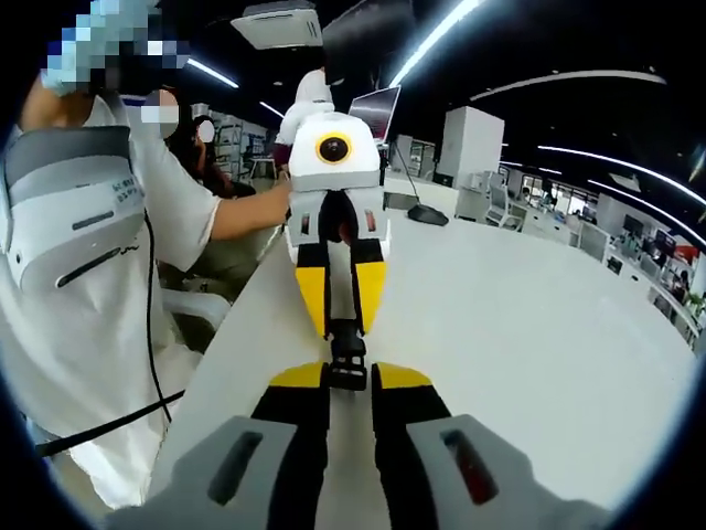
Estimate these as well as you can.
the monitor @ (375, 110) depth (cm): 74.2
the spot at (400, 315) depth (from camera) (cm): 19.5
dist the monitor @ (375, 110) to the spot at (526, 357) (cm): 88.8
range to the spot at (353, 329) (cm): 14.3
